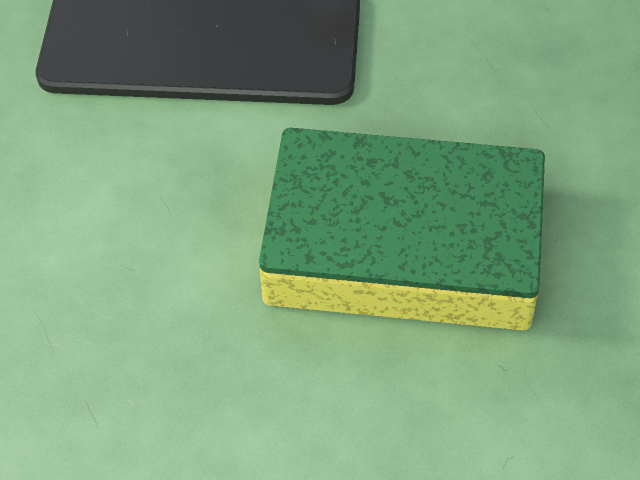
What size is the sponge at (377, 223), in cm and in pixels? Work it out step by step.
Physical size: about 11.4 cm
Opposite edges: (267, 213), (541, 240)
Size in pixels = sqrt((541 - 267)^2 + (240 - 213)^2) = 275 px
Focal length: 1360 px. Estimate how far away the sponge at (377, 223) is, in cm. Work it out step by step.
Depth = focal length * physical size / size in pixels = 1360 * 11.4 / 275 = 56.4 cm
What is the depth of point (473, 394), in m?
0.555
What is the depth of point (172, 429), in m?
0.548
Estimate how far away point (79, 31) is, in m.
0.664
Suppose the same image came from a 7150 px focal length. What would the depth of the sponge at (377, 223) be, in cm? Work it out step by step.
Depth = focal length * physical size / size in pixels = 7150 * 11.4 / 275 = 296.4 cm
